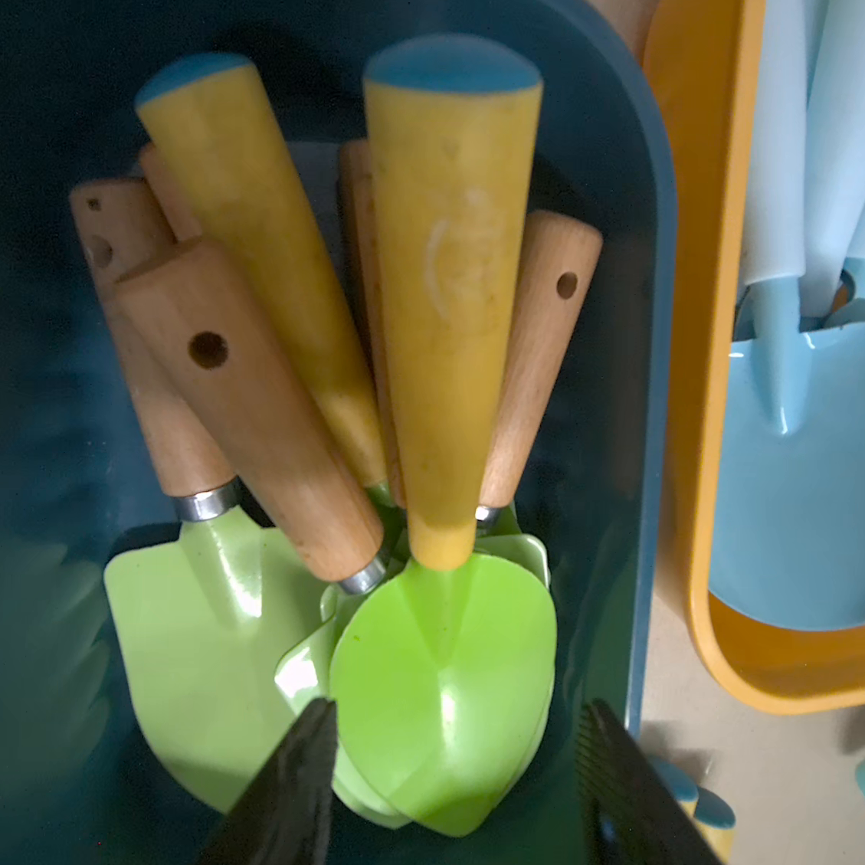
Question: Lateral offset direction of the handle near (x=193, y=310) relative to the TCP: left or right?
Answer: Left

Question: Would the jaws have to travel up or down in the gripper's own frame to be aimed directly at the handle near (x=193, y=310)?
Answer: Up

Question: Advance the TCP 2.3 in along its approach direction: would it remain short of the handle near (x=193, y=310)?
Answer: No

